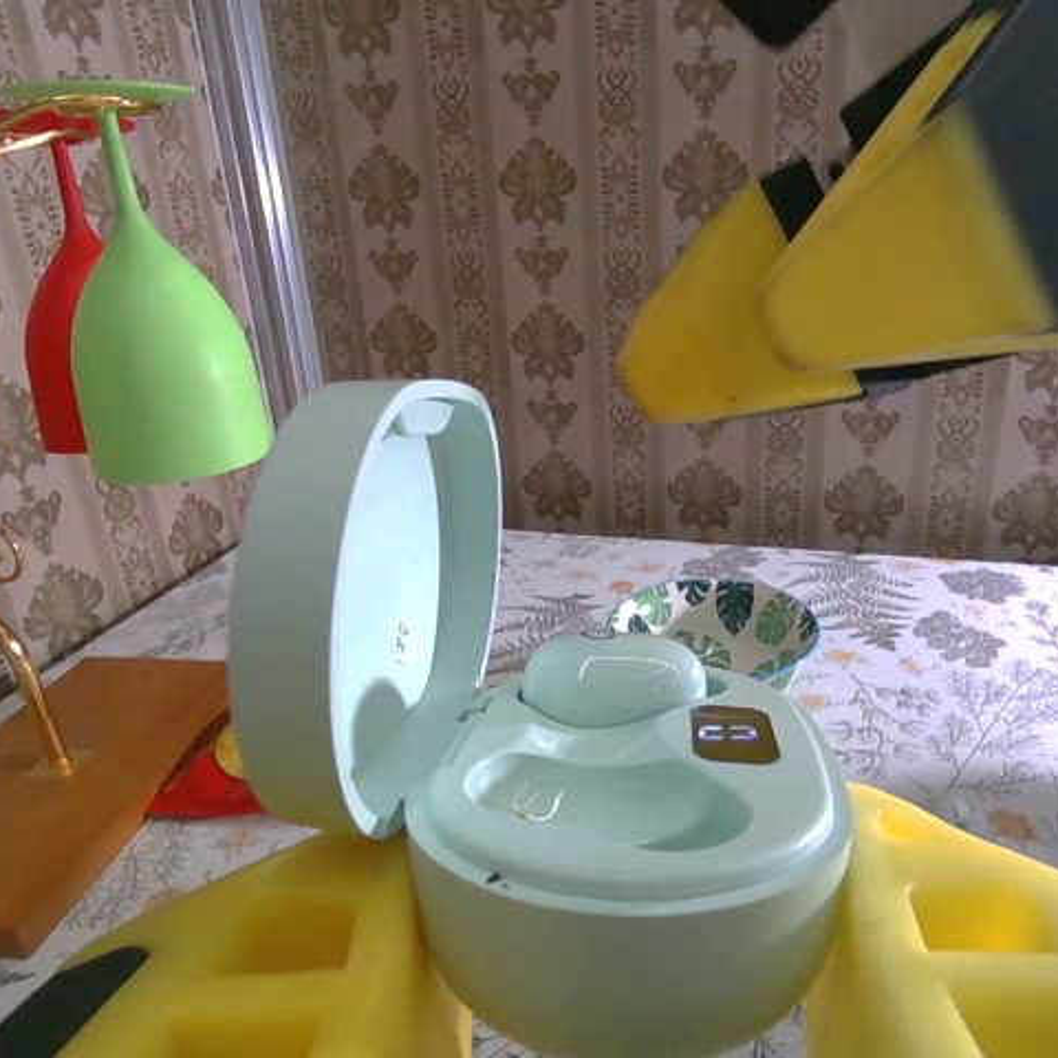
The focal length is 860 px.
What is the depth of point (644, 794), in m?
0.08
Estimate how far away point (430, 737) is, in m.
0.10
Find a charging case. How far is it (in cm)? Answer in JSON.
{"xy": [629, 882], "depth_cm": 7.0}
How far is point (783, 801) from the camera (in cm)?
8.0
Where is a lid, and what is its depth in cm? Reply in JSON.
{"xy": [415, 594], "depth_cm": 12.2}
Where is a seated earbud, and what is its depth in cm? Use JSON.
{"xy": [591, 677], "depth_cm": 9.9}
